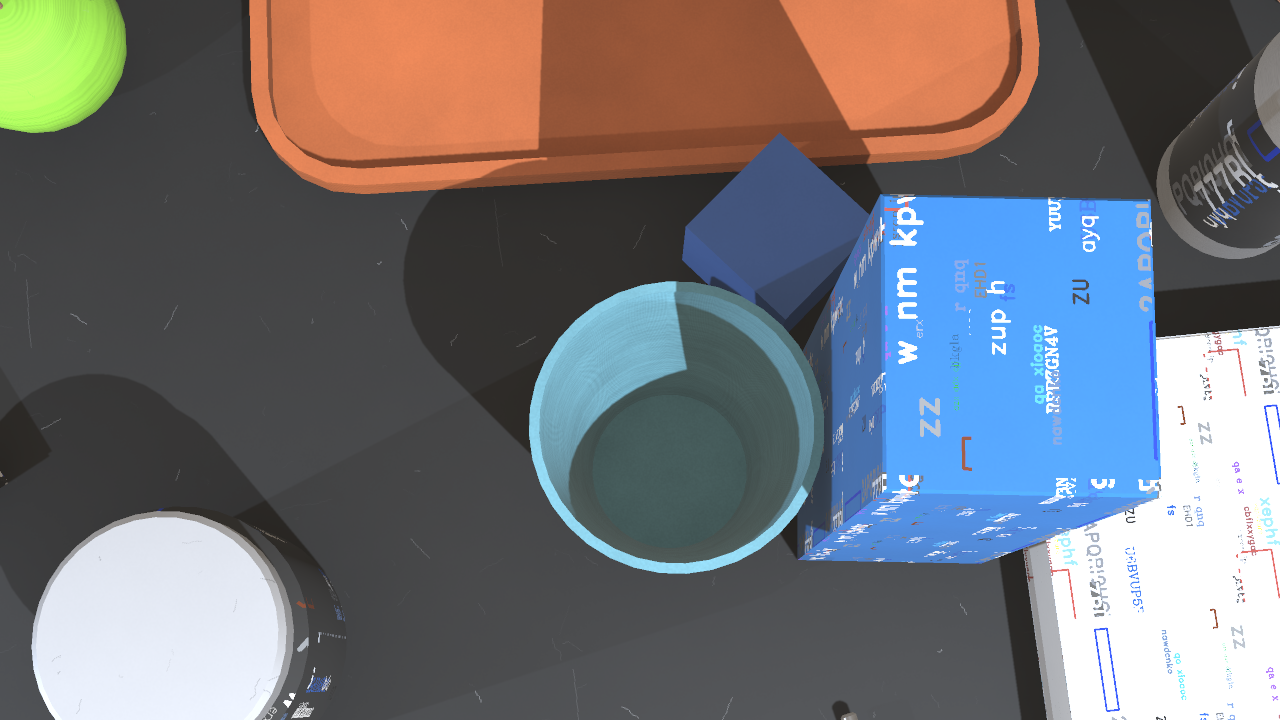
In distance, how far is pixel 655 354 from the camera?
1.848 feet

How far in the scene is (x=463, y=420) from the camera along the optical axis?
61.1cm

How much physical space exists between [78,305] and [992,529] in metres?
0.34

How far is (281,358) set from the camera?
2.018ft

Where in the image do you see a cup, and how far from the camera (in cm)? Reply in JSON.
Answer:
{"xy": [676, 427], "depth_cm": 60.7}

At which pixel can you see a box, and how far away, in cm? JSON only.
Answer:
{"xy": [984, 378], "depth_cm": 39.8}

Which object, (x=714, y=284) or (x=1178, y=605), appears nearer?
(x=1178, y=605)

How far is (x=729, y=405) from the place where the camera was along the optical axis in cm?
59.2

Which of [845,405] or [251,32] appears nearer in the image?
[845,405]

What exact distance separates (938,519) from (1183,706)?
6.36 inches

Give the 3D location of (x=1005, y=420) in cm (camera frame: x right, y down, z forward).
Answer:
(8.5, 1.4, 39.7)

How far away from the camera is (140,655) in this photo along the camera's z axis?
0.50 meters

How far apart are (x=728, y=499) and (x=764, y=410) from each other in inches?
2.16

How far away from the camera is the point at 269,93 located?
62.3cm

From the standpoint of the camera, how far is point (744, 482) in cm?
60.3

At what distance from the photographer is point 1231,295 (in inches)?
24.43

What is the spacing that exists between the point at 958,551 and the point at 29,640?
0.32 meters

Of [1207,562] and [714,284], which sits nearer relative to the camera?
[1207,562]

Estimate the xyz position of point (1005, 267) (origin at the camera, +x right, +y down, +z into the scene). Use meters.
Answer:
(0.086, -0.022, 0.404)
